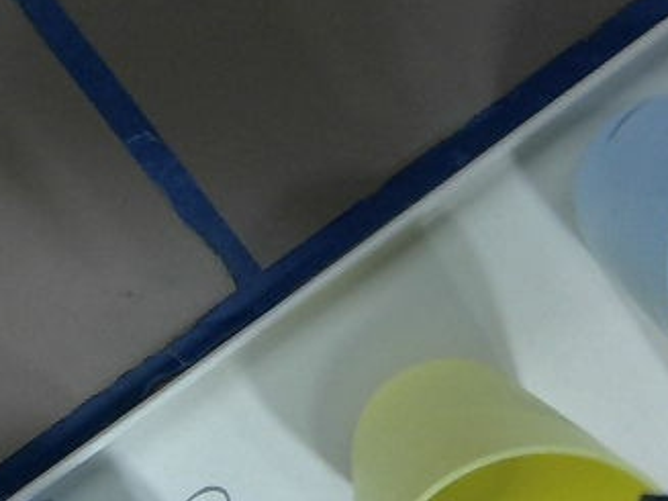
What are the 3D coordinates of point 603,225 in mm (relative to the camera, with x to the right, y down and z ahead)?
(69, -7, 250)

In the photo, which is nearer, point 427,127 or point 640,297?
point 640,297

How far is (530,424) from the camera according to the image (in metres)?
0.23

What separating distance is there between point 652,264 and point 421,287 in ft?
0.28

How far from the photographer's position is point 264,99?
267mm

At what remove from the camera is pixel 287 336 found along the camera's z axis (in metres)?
0.28

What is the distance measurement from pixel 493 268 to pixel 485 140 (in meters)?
0.04

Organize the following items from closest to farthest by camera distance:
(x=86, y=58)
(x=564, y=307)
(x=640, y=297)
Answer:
1. (x=640, y=297)
2. (x=86, y=58)
3. (x=564, y=307)

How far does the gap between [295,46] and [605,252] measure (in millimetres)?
101

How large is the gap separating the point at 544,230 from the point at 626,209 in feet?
0.18

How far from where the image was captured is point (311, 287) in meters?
0.27

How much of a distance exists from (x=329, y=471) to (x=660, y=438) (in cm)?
10.1

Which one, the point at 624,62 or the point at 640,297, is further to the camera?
the point at 624,62

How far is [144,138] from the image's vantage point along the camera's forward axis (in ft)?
0.87

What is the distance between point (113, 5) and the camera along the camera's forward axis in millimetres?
256

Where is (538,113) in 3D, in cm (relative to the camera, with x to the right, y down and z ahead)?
(5.9, -4.0, 27.8)

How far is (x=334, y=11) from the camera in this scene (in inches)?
10.41

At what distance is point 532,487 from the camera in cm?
28.5

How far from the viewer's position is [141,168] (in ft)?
0.88

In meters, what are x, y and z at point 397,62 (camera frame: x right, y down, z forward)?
(0.018, -0.054, 0.270)

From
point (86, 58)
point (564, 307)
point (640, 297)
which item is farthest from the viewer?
point (564, 307)

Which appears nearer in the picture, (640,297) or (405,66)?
(640,297)

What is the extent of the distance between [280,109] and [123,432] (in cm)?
10.6
